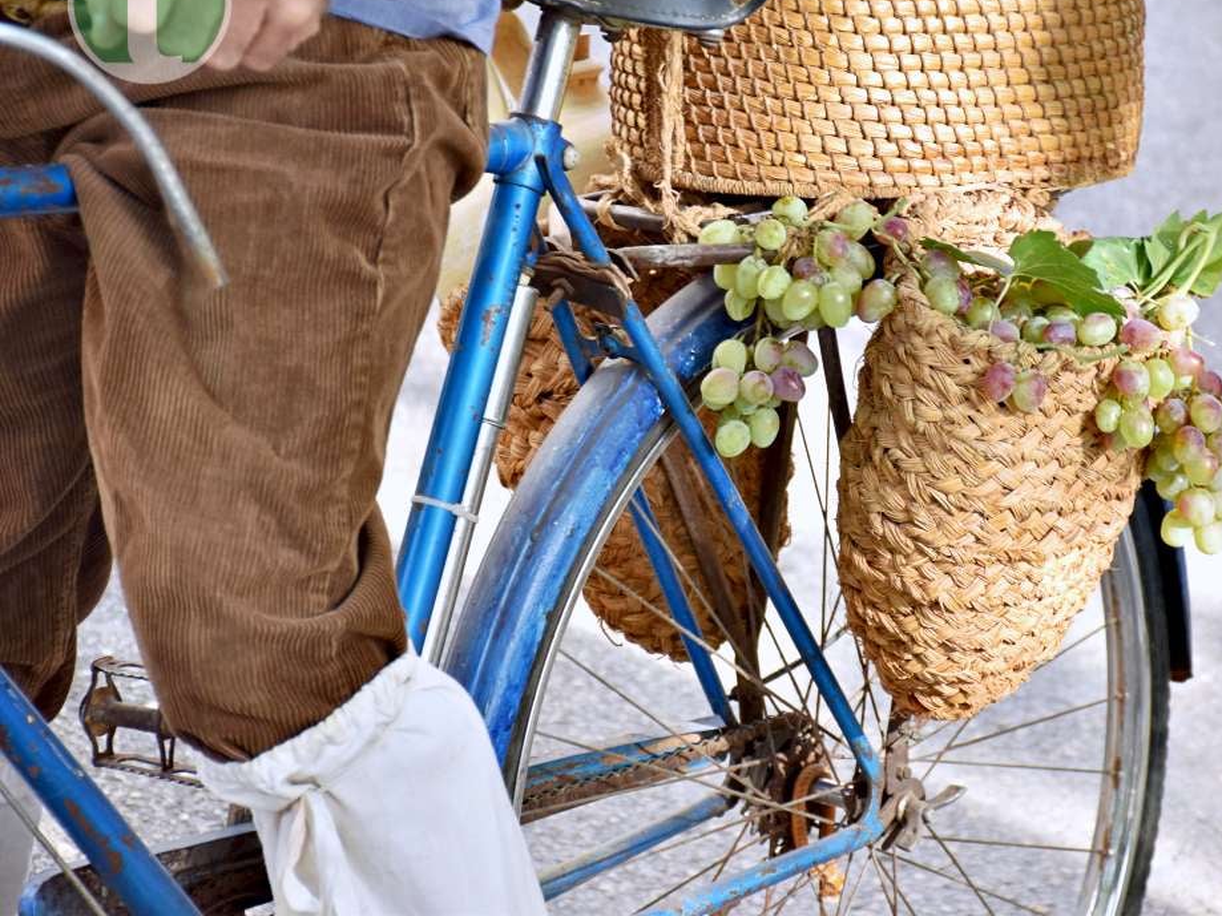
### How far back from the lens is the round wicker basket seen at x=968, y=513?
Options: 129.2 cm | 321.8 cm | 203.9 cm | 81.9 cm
203.9 cm

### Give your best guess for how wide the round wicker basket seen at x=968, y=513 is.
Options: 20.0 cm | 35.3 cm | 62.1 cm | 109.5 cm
20.0 cm

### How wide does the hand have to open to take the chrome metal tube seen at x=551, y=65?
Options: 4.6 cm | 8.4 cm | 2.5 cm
2.5 cm

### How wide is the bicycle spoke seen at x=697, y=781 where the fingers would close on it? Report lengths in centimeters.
0.2 cm

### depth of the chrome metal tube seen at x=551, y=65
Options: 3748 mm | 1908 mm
1908 mm

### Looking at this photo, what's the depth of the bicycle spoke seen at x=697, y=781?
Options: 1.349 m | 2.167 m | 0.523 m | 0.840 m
2.167 m

